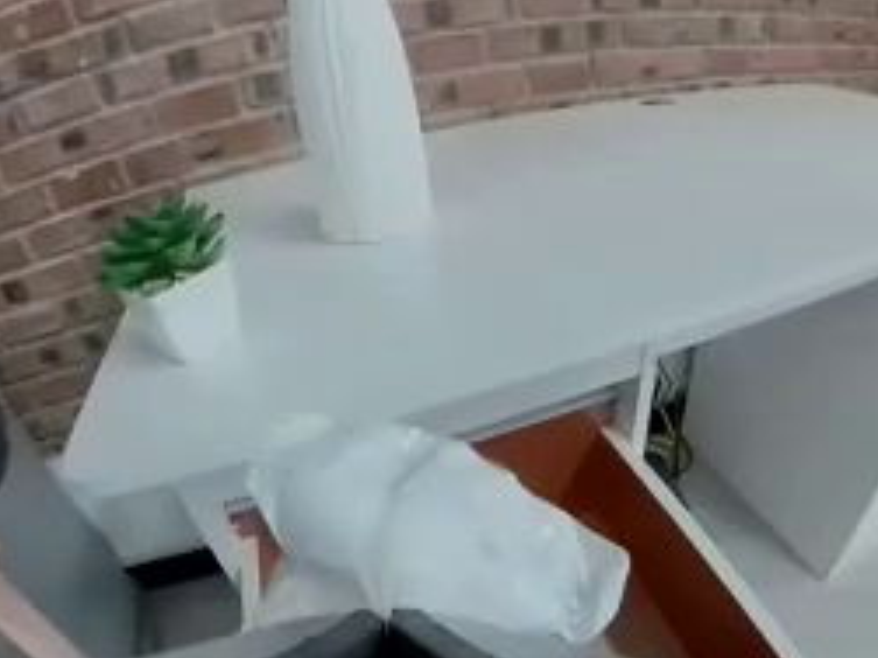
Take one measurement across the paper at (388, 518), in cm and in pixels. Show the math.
Actual size ≈ 10.1 cm
Opposite edges: (241, 497), (629, 554)
Size in the image = √((629 − 241)² + (554 − 497)²) = 392 px
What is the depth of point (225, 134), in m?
0.707
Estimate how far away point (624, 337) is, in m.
0.248
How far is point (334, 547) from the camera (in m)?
0.125
